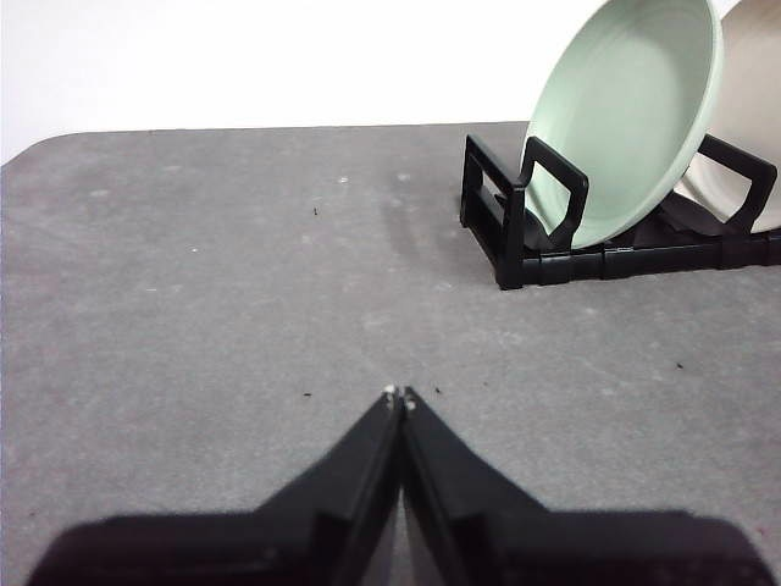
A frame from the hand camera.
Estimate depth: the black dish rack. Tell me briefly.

Around 45.9 centimetres.

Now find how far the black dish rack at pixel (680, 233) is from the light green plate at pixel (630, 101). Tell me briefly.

About 11.8 centimetres apart.

